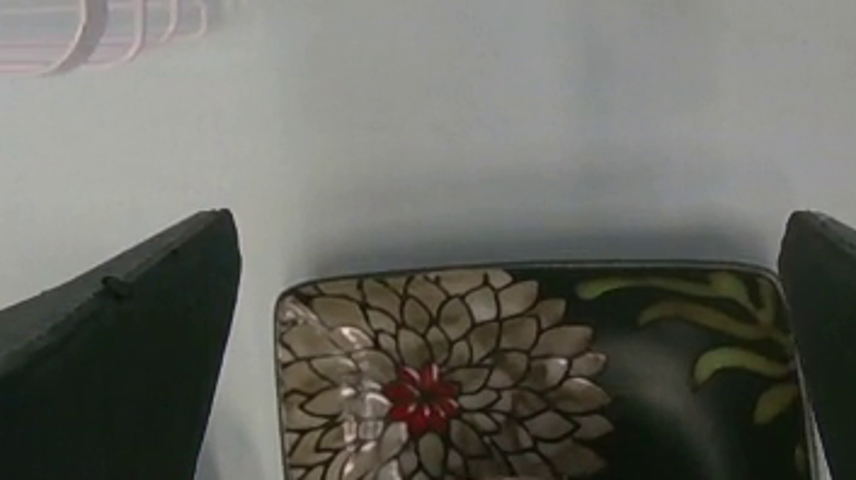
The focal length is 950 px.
Will the fingertips go beyond the black square floral plate at pixel x=636, y=384 if the gripper is pushed forward 0.043 m? Answer yes or no. No
Looking at the picture, are the fingertips to the right or to the left of the black square floral plate at pixel x=636, y=384? Left
